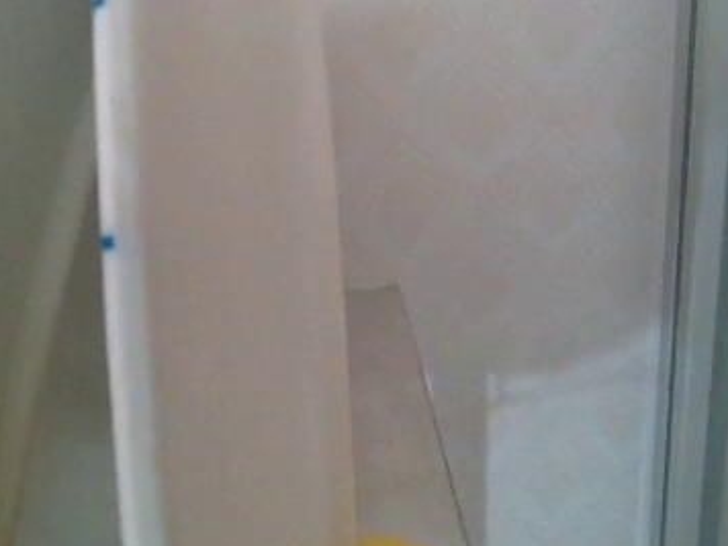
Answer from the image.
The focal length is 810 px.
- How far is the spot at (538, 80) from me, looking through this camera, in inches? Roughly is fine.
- Its depth is about 13 inches.
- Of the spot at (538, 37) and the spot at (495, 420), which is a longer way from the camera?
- The spot at (495, 420) is further away.
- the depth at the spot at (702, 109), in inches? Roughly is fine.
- I'd estimate 12 inches.
